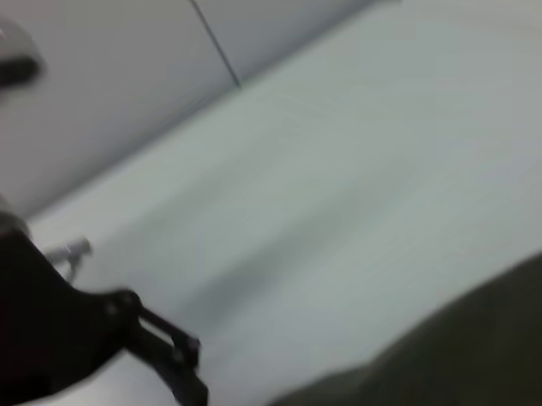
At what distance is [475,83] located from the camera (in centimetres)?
65.0

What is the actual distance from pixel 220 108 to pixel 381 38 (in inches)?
7.97

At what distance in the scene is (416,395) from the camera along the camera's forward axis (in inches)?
15.61

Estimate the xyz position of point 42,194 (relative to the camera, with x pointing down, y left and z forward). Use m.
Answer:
(-0.009, 0.251, 0.809)

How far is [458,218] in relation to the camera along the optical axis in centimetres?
50.7

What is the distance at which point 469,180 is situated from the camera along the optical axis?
1.764ft

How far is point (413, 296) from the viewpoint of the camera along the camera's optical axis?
1.520 ft

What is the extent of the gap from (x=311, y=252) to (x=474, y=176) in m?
0.13

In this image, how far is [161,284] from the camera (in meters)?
0.61

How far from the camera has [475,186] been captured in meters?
0.53

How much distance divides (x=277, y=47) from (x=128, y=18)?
177 mm

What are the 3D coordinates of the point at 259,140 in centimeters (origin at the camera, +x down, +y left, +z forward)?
(-6.4, 1.2, 74.6)

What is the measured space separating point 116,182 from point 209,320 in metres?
0.32

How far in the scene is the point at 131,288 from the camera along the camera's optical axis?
2.052 feet

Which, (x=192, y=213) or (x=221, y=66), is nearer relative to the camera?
(x=192, y=213)

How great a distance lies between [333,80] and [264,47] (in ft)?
0.37

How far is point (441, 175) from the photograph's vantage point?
1.827 ft

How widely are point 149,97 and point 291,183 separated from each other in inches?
9.92

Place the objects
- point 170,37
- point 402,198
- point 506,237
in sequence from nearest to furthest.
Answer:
point 506,237 < point 402,198 < point 170,37

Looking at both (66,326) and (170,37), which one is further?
(170,37)

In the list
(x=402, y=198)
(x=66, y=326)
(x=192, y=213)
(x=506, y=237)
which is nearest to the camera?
(x=66, y=326)

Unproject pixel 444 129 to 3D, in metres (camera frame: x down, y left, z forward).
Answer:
(-0.062, -0.146, 0.610)

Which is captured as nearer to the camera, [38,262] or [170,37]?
[38,262]
